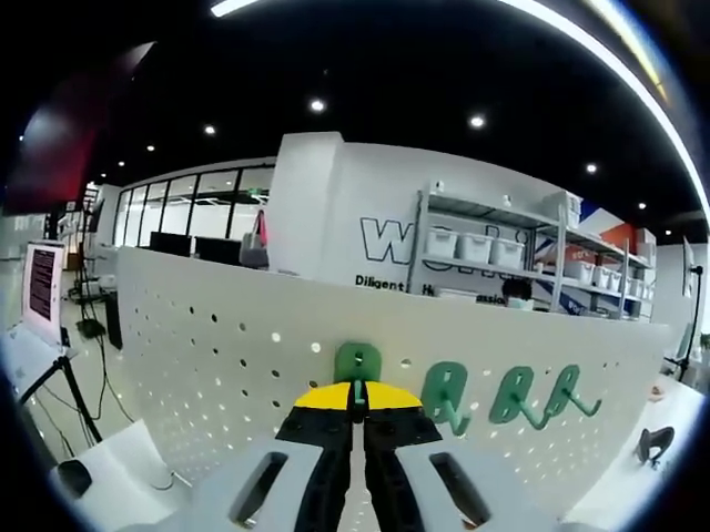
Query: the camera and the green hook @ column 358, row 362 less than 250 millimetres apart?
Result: yes
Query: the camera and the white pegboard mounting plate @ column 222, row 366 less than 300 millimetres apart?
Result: yes
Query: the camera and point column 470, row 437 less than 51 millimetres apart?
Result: no
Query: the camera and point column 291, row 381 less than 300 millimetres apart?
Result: yes
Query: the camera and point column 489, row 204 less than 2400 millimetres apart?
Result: yes
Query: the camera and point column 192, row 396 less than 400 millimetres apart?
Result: yes
